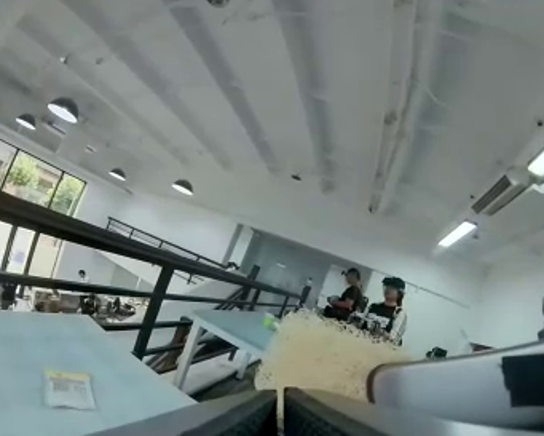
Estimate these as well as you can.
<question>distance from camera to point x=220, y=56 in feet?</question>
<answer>11.0 feet</answer>
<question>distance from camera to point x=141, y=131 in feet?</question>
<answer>17.7 feet</answer>
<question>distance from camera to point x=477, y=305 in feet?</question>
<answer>13.2 feet</answer>
